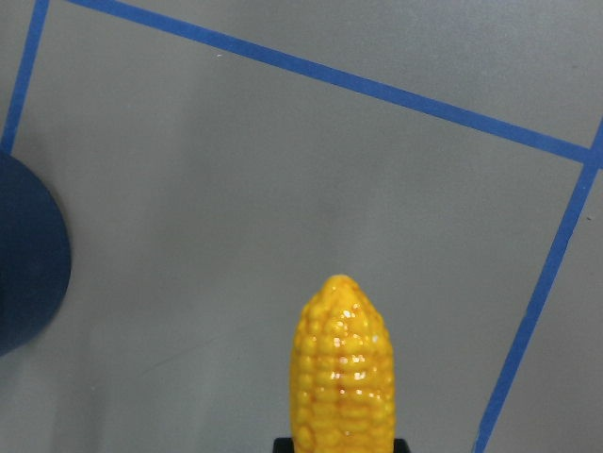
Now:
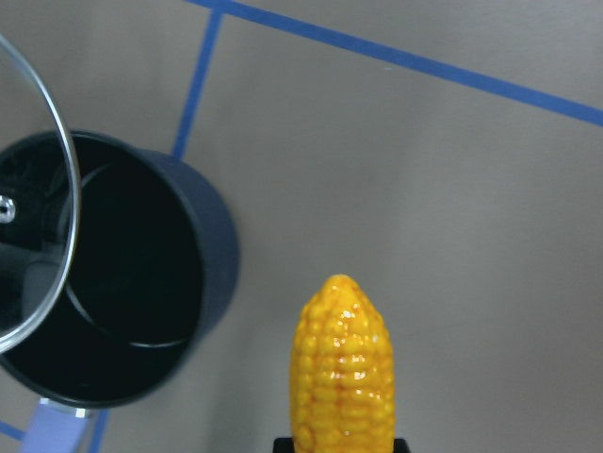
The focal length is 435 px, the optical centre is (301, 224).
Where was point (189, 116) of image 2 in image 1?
[18, 105]
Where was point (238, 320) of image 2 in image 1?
[73, 321]
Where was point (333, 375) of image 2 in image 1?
moved
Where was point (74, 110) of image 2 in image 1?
out of view
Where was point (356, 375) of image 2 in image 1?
moved
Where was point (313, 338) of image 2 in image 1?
moved
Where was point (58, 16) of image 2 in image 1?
out of view
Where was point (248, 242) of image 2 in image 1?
[81, 238]
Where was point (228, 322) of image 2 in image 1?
[62, 323]
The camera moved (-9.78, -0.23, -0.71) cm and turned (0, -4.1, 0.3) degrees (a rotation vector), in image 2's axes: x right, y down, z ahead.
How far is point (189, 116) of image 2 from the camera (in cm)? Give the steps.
Same point in image 1: (18, 105)
Lens distortion: small
Without the rotation = (18, 105) rotated by (0, 4.1, -0.3) degrees = (60, 111)
Disparity in x = 60 - 189 = -129 px
Pixels from centre = 60 - 301 = -241 px
Depth = (focal length × move right - pixels from centre × move ahead) / disparity = (435 × (-9.78) - (-241) × (-0.71)) / (-129) = (-4254.3 - 171.11) / (-129) = -4425.41 / (-129) = 34.3 cm
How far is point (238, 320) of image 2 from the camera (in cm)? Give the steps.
Same point in image 1: (73, 321)
Lens distortion: small
Without the rotation = (73, 321) rotated by (0, 4.1, -0.3) degrees = (112, 319)
Disparity in x = 112 - 238 = -126 px
Pixels from centre = 112 - 301 = -189 px
Depth = (focal length × move right - pixels from centre × move ahead) / disparity = (435 × (-9.78) - (-189) × (-0.71)) / (-126) = (-4254.3 - 134.19) / (-126) = -4388.49 / (-126) = 34.8 cm
